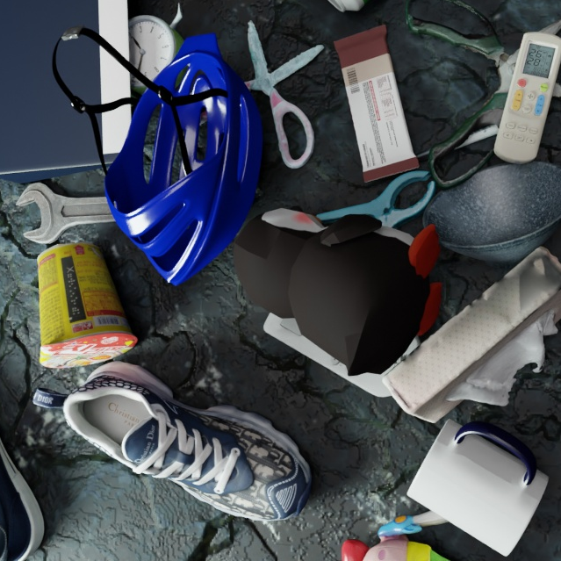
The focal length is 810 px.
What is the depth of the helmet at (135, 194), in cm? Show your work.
Edges: (71, 27), (179, 284)
Actual size ≈ 26.0 cm
Apparent size = √((179 - 71)² + (284 - 27)²) = 279 px
Depth = focal length × actual size / apparent size = 810 × 26.0 / 279 = 75.5 cm
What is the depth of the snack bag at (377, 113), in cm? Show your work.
Edges: (358, 33), (391, 175)
Actual size ≈ 14.6 cm
Apparent size = √((391 - 358)² + (175 - 33)²) = 146 px
Depth = focal length × actual size / apparent size = 810 × 14.6 / 146 = 81.0 cm
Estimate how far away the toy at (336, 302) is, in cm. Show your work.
Edges: (241, 283), (440, 283)
Actual size ≈ 17.9 cm
Apparent size = 440 - 241 = 199 px
Depth = focal length × actual size / apparent size = 810 × 17.9 / 199 = 72.9 cm
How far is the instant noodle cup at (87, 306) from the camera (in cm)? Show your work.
Edges: (84, 242), (84, 366)
Actual size ≈ 13.0 cm
Apparent size = 366 - 242 = 124 px
Depth = focal length × actual size / apparent size = 810 × 13.0 / 124 = 84.9 cm
